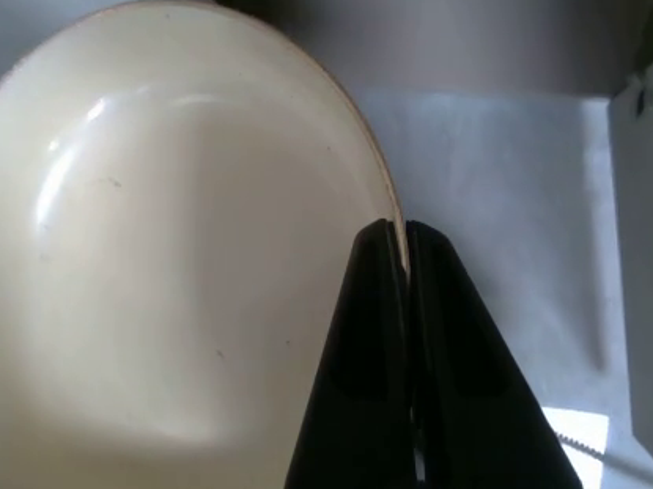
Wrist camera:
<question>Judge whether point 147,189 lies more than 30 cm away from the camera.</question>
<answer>Nope</answer>
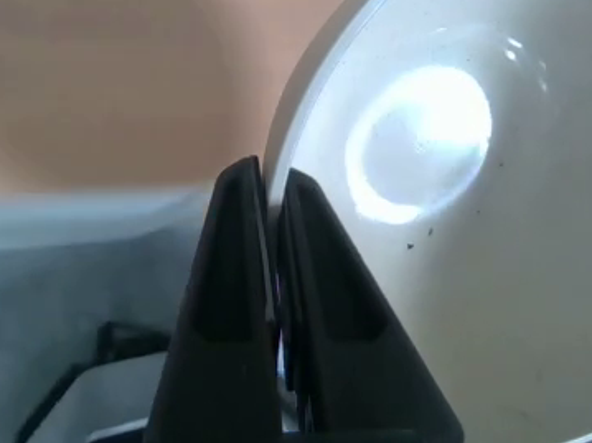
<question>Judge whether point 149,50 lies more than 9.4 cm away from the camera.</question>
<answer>Yep</answer>
